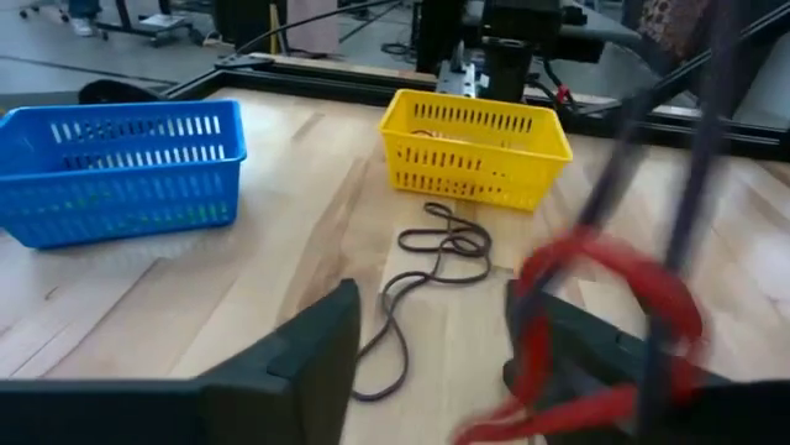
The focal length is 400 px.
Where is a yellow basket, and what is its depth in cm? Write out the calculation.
Location: (475, 148)
Edge pixels: (383, 137), (565, 163)
Span in pixels = √((565 - 383)² + (163 - 137)²) = 184 px
Real span ≈ 13.9 cm
Depth = focal length · real span / span in pixels = 400 · 13.9 / 184 = 30.2 cm
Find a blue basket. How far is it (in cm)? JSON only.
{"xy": [119, 171], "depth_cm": 23.1}
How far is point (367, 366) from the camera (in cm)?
20.5
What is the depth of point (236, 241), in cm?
27.6
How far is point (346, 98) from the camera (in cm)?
51.4
